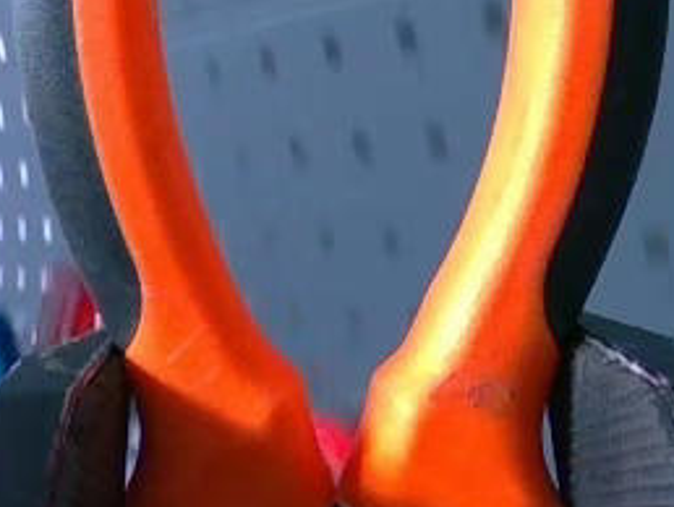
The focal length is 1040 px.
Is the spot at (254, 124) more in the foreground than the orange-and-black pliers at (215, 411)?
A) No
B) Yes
A
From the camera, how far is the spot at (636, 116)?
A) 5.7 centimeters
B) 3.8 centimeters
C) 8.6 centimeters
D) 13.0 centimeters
C
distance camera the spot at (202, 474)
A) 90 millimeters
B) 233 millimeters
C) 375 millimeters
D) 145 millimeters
A
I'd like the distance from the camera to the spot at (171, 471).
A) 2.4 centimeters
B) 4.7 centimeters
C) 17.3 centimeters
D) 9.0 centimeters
D
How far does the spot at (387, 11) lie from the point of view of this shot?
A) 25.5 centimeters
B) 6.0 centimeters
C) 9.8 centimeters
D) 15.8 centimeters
A
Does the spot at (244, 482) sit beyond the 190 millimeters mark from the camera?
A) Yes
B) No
B
